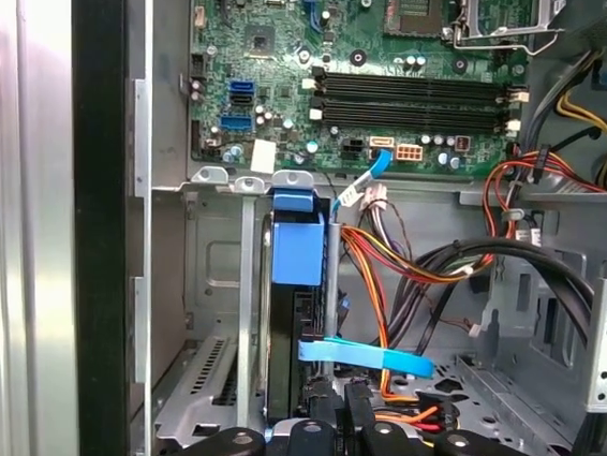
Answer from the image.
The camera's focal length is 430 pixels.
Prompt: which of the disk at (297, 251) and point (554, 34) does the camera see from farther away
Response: point (554, 34)

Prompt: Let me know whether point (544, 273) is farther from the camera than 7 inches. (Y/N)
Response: Y

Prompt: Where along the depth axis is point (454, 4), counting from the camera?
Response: 12.5 inches

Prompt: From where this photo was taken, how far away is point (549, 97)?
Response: 12.6 inches

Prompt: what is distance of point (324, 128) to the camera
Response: 12.6 inches

